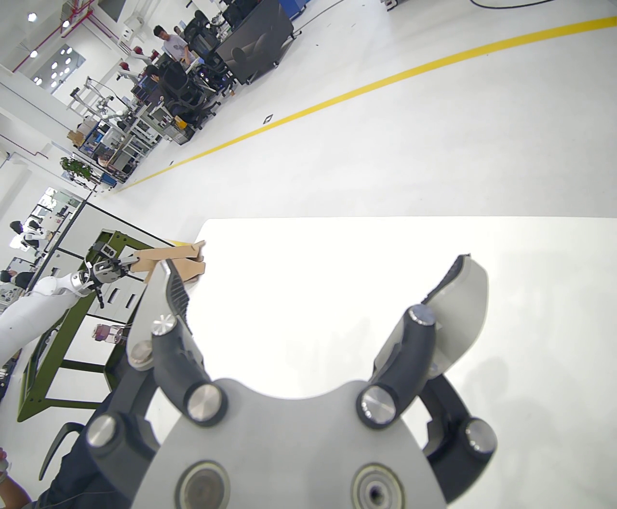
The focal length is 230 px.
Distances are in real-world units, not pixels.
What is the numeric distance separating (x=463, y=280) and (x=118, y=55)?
28.502 feet

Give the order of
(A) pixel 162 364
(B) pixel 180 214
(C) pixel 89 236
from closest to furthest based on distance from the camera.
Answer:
(A) pixel 162 364 < (C) pixel 89 236 < (B) pixel 180 214

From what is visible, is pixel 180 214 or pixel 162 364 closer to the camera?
pixel 162 364

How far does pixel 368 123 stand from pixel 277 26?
2.779 metres

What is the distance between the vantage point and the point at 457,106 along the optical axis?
3.890 ft

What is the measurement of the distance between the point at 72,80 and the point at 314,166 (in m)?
7.486

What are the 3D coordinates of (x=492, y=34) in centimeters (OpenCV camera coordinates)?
(124.0, -133.1, 126.1)

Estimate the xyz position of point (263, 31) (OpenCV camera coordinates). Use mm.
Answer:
(-485, -2958, 3010)

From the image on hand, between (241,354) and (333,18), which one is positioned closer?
(241,354)

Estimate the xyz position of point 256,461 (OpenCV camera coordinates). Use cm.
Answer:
(-1.0, 5.0, 4.9)

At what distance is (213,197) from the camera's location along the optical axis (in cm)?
241.5

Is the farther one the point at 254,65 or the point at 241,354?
the point at 254,65

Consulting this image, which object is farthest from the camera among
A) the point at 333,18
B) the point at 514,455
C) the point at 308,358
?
the point at 333,18

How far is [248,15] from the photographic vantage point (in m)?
2.846

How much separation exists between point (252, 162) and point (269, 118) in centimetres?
68.0

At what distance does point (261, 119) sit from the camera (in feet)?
8.781

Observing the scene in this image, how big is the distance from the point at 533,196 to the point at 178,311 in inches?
46.54

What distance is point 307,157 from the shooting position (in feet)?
5.881

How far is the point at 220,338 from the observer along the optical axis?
51.9 centimetres

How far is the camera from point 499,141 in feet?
3.139

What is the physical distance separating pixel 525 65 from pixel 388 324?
1661mm

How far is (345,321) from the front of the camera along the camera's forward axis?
370mm

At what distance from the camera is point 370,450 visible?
51mm
